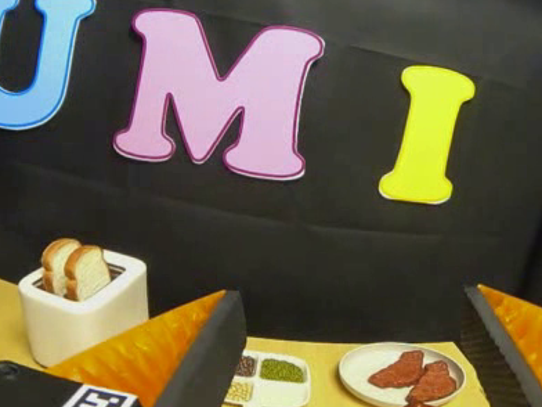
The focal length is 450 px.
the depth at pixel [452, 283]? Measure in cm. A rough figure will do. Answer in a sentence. The depth is 93cm.
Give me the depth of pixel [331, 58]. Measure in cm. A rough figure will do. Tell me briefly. Estimated at 79cm.
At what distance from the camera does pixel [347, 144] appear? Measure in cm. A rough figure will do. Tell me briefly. Maybe 83cm.
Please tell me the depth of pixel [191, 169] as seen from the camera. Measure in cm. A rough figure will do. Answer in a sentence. I'd say 82cm.
